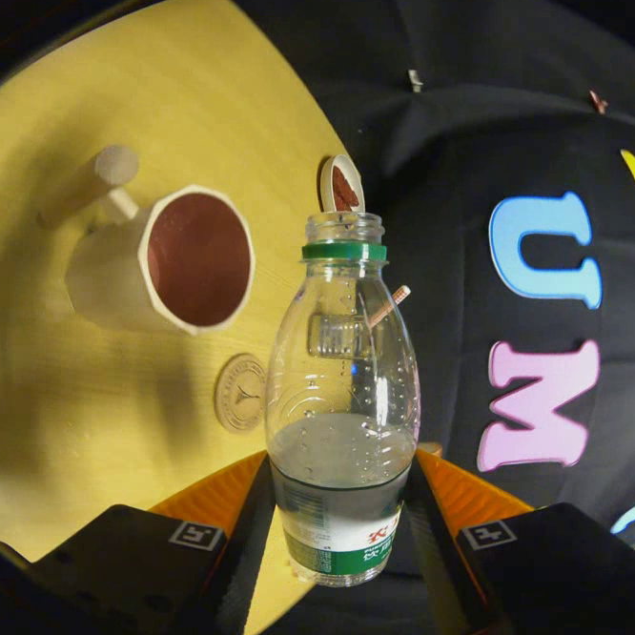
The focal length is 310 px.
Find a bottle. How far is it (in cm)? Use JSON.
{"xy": [341, 397], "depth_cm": 9.8}
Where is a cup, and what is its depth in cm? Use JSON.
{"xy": [159, 273], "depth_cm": 19.2}
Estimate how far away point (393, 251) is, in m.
0.750
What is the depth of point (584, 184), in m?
0.575
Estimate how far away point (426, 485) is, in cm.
10.3
